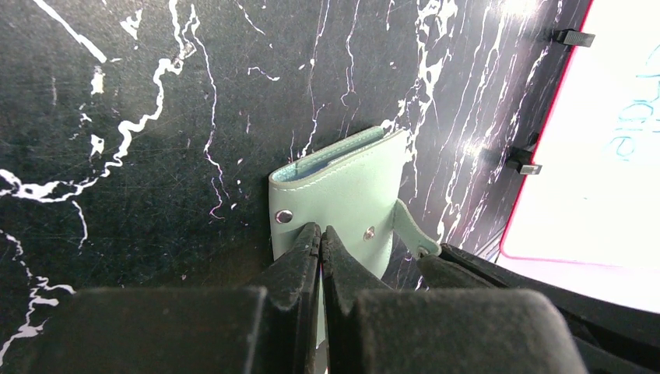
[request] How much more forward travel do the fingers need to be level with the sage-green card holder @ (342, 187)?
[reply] 1.5 cm
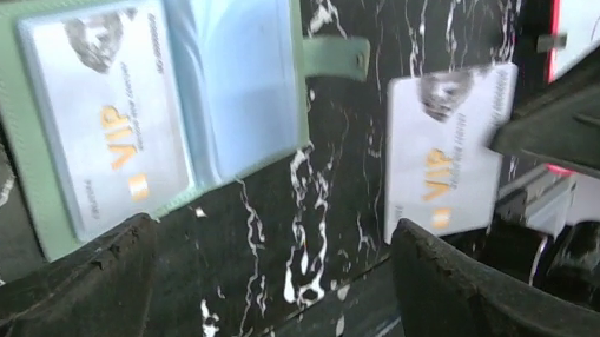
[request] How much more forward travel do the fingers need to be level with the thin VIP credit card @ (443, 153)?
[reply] 6.1 cm
